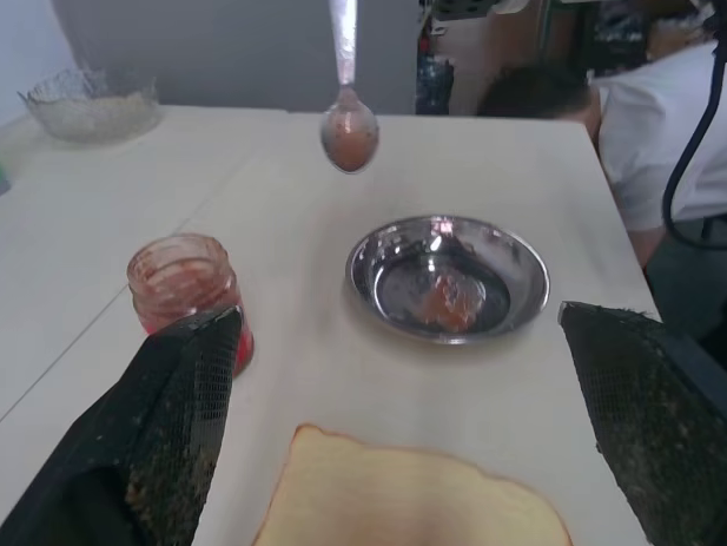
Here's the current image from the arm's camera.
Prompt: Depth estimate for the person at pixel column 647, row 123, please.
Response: 0.677 m

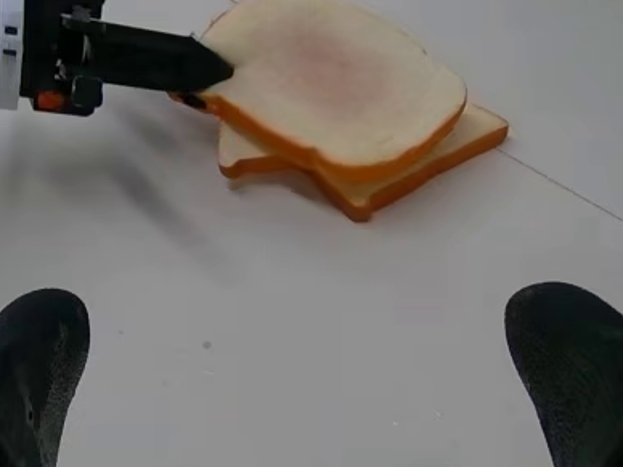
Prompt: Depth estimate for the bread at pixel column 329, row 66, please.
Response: 0.349 m

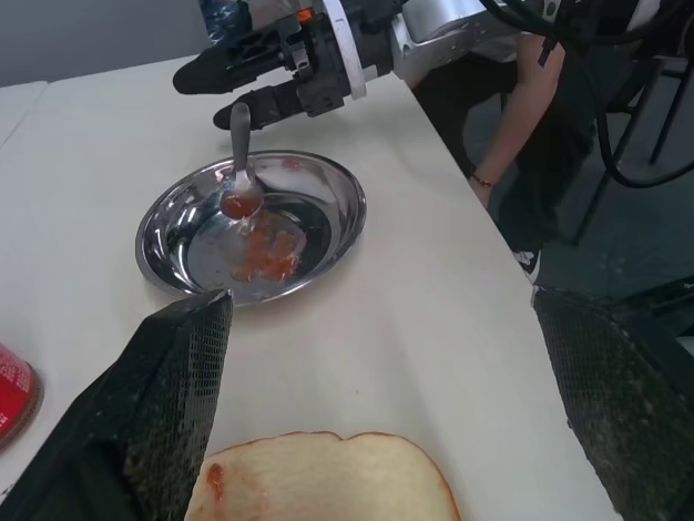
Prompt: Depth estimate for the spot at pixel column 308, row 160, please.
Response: 0.298 m

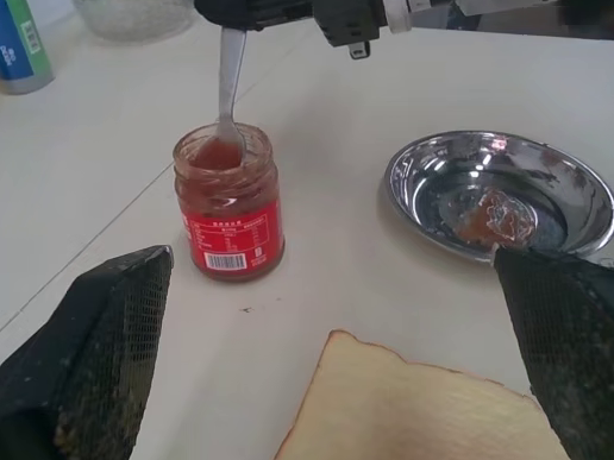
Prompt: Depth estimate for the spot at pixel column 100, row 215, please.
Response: 0.332 m

